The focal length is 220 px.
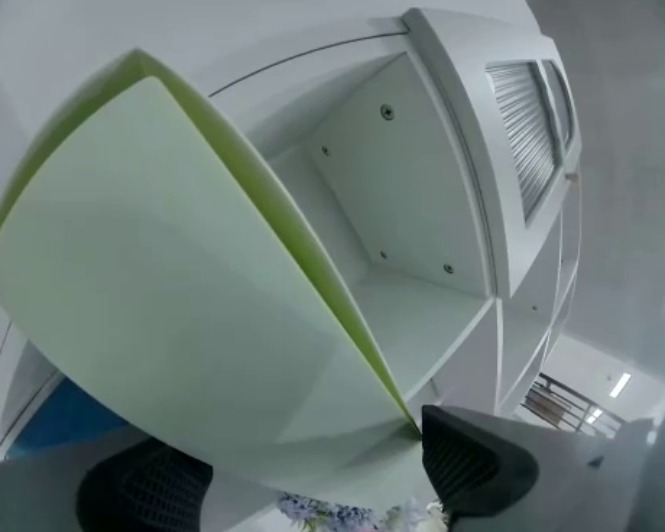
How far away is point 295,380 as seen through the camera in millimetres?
63

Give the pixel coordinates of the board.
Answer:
(168, 281)

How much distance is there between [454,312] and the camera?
0.233 meters

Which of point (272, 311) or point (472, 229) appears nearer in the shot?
point (272, 311)

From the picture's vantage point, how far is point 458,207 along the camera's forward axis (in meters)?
0.188

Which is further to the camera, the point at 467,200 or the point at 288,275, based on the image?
the point at 467,200

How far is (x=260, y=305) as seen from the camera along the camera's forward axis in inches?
2.32

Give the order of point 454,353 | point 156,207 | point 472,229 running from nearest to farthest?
point 156,207 < point 472,229 < point 454,353

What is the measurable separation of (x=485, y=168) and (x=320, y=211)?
239 mm

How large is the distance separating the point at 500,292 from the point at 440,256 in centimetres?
8.4

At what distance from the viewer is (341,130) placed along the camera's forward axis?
237mm

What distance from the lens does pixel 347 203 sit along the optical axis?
337 mm

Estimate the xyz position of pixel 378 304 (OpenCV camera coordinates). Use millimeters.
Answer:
(68, 56, 319)

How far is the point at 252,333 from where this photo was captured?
58 millimetres

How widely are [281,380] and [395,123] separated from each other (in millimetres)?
215

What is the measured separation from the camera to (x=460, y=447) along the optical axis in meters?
0.055

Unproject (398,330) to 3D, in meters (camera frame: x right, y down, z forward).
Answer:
(0.083, 0.079, 0.258)

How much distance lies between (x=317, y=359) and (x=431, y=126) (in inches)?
7.45
